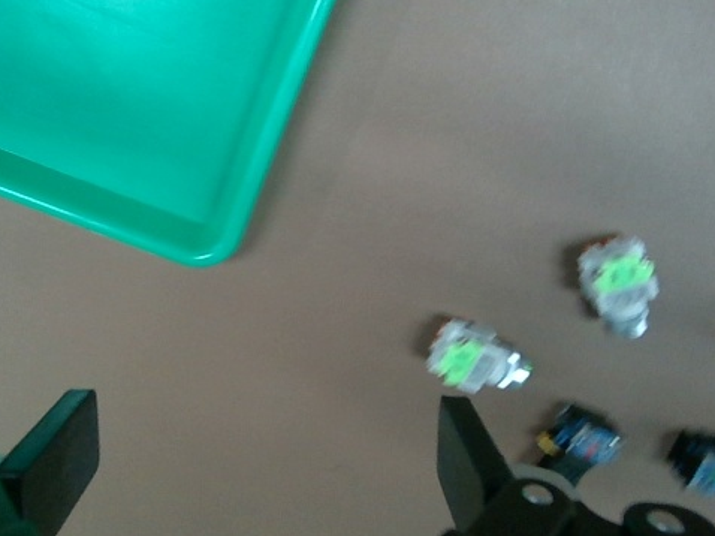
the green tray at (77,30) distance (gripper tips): 10.9 in
